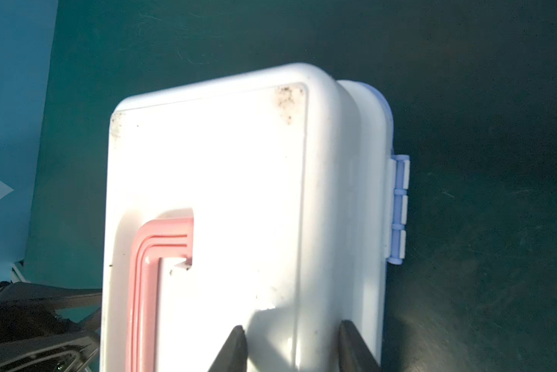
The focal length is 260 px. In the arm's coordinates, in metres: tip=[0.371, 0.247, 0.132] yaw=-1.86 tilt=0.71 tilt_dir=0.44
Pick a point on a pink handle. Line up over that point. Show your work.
Pink handle: at (142, 297)
Going straight down, the gripper lands at: (282, 344)
Offset right in the picture ≈ -0.078 m
Offset up in the picture ≈ 0.006 m
Picture right, in the arm's axes = (cos(yaw), sin(yaw)) = (cos(-1.86), sin(-1.86)) = (-0.285, -0.958)
Picture up, in the arm's axes = (-sin(yaw), cos(yaw)) = (0.958, -0.285)
Move = offset right × picture right + offset up × picture up = -0.078 × (-0.285, -0.958) + 0.006 × (0.958, -0.285) = (0.028, 0.073) m
Goal = tip + move = (0.371, 0.247) + (0.028, 0.073) = (0.399, 0.320) m
Length of the move = √(0.028² + 0.073²) = 0.078 m
Lined up before the move (within 0.02 m)? 0.078 ≥ 0.02, so no
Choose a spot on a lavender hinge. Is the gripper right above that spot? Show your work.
Lavender hinge: at (400, 210)
Going straight down, the gripper lands at: (282, 344)
Offset right in the picture ≈ 0.036 m
Offset up in the picture ≈ 0.046 m
Picture right, in the arm's axes = (cos(yaw), sin(yaw)) = (cos(-1.86), sin(-1.86)) = (-0.285, -0.958)
Picture up, in the arm's axes = (-sin(yaw), cos(yaw)) = (0.958, -0.285)
Move = offset right × picture right + offset up × picture up = 0.036 × (-0.285, -0.958) + 0.046 × (0.958, -0.285) = (0.034, -0.048) m
Goal = tip + move = (0.371, 0.247) + (0.034, -0.048) = (0.405, 0.199) m
Length of the move = √(0.034² + (-0.048)²) = 0.059 m
Lined up (within 0.02 m)? 0.059 ≥ 0.02, so no
